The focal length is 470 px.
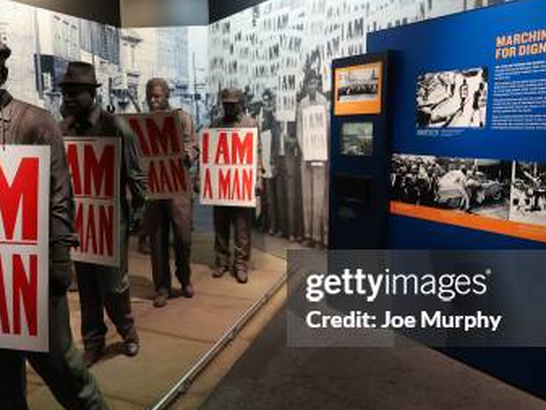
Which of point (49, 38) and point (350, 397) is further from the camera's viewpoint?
point (49, 38)

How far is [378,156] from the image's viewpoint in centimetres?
383

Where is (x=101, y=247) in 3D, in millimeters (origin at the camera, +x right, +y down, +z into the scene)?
(-1057, 259, 2738)

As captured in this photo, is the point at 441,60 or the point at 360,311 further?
the point at 360,311

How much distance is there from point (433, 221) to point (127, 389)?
2.43 meters

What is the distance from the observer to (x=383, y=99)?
12.2 feet

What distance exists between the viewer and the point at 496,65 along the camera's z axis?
314 centimetres

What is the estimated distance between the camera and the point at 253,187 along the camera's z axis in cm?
465

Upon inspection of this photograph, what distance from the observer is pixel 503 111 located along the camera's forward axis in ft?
10.3

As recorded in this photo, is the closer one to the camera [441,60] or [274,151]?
[441,60]

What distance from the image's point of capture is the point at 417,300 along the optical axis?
390 centimetres

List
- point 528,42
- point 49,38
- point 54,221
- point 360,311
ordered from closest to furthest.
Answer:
point 54,221 < point 528,42 < point 360,311 < point 49,38

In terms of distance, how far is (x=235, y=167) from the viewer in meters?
4.65

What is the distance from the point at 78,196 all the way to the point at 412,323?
2742 millimetres

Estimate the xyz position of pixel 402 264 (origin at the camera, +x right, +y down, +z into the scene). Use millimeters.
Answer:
(980, 464, 3899)

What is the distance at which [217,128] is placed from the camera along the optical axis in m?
4.70

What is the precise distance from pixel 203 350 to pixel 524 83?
2743mm

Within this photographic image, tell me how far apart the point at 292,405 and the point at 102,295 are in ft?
4.66

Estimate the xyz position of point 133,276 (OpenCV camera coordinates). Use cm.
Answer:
(-164, 83, 527)

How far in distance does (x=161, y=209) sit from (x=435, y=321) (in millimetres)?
2450

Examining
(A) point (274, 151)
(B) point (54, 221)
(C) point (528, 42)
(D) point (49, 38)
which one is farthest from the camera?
(A) point (274, 151)

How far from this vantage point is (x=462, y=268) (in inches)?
138

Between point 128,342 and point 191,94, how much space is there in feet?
15.1
